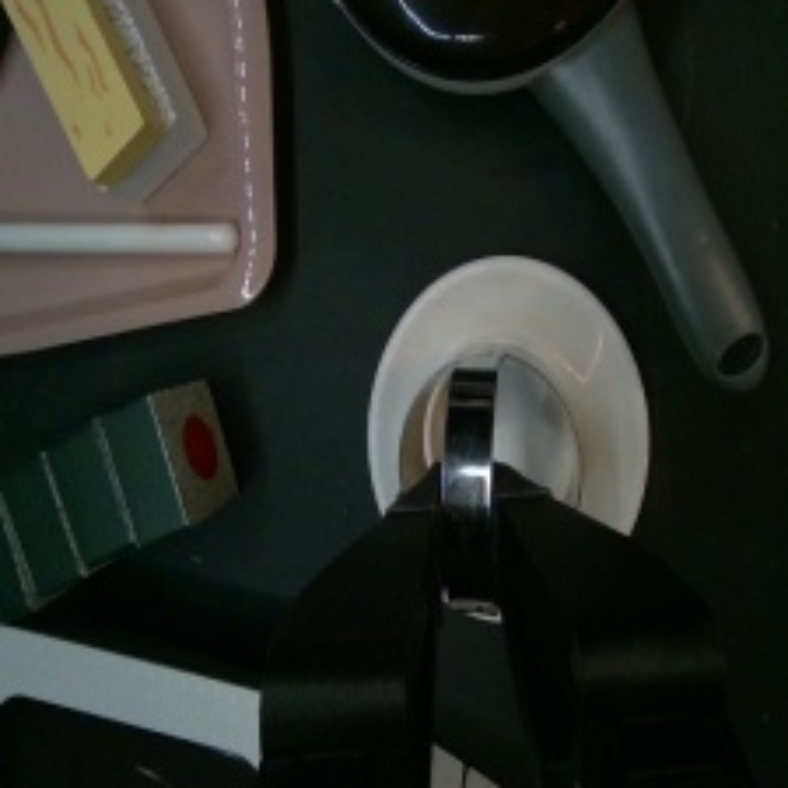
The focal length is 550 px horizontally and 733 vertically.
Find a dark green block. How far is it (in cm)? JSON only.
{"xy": [99, 523], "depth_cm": 19.0}
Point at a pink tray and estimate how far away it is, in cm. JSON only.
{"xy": [211, 1], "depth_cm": 20.5}
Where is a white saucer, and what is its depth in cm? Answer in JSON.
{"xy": [530, 309], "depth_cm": 19.3}
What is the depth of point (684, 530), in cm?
20.4
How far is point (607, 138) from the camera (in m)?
0.169
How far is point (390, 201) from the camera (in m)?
0.206
